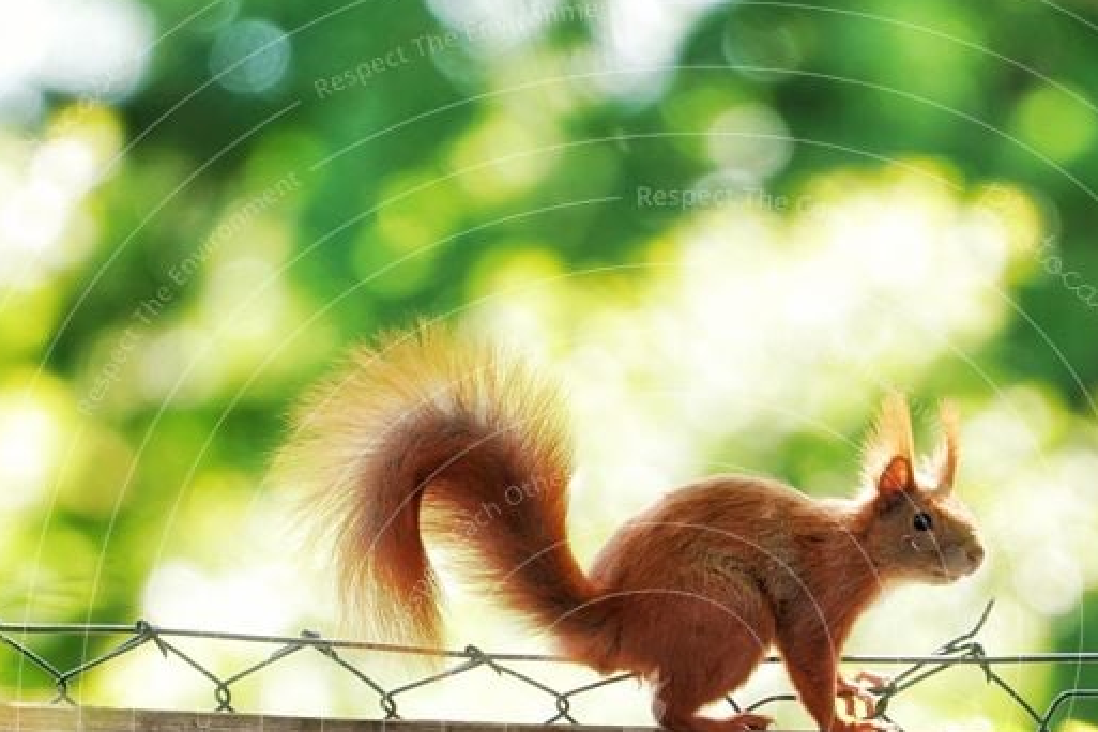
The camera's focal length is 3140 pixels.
Tell me the distance from the viewpoint to the surface at <855, 568>. Answer in metres. ~1.52 m.
Tell me the distance from the viewpoint to the squirrel located at <651, 570>. Answer in metres. ~1.44 m.
Tell me the distance from the viewpoint to the surface at <837, 570>. Answer in metres. ~1.51 m.
